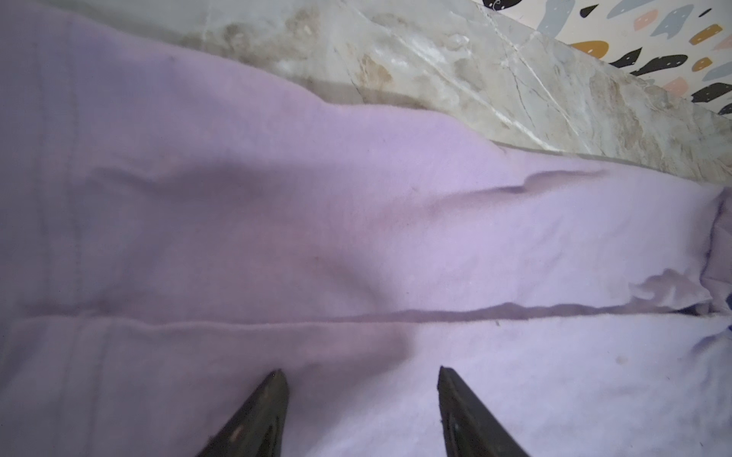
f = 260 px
The lilac cloth at (237, 229), left or right of the fingertips, and how much? Roughly is fine.
left 5 centimeters

Compute the up-down displacement of the lilac cloth at (237, 229) from the gripper's pointing axis in the gripper's frame. Roughly is fine.
up 5 centimeters

